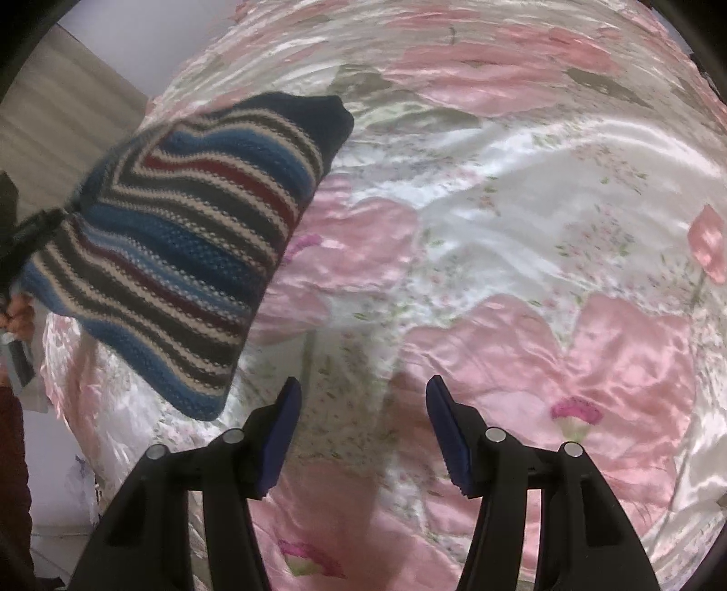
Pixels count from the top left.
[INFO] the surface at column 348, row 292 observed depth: 20 centimetres.
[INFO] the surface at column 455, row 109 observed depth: 20 centimetres.
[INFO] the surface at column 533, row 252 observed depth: 15 centimetres.
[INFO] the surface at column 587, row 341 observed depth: 13 centimetres.
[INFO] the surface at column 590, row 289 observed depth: 13 centimetres.
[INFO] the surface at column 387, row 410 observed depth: 16 centimetres.
